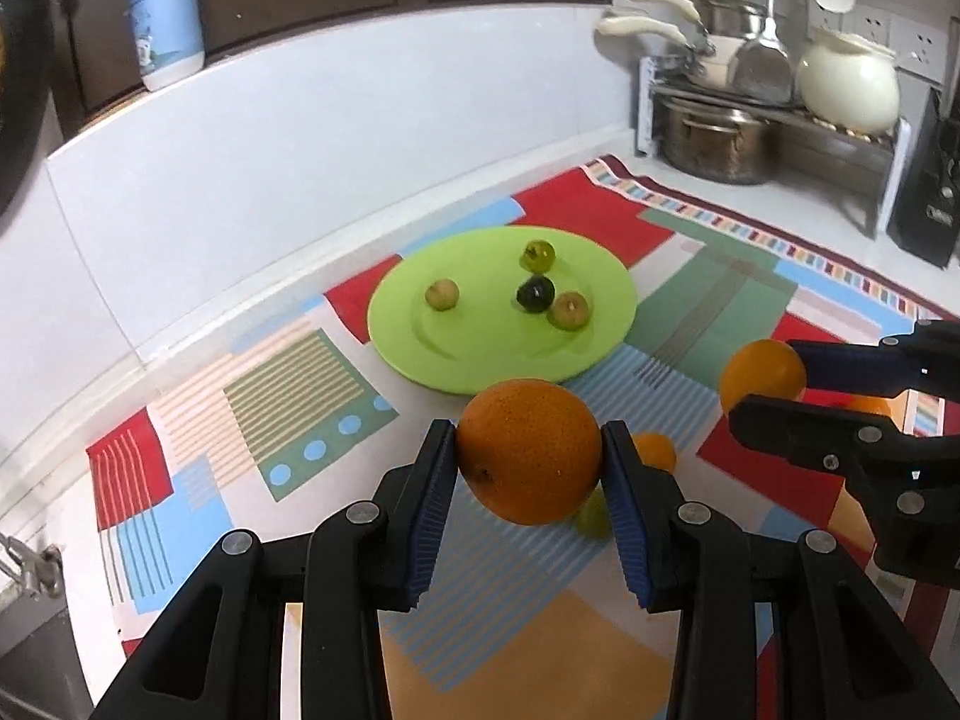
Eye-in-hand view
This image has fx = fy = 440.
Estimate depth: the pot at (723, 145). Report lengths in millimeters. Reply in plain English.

Seen from the camera, the pot at (723, 145) lies at a depth of 528 mm.

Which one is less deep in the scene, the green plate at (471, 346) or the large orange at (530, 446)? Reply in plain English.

From the camera's viewpoint, the closer of the green plate at (471, 346) and the large orange at (530, 446) is the large orange.

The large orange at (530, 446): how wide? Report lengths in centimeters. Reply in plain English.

The large orange at (530, 446) has a width of 3.7 cm.

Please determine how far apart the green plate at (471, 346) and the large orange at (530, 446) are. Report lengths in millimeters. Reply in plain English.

The distance from the green plate at (471, 346) to the large orange at (530, 446) is 229 mm.

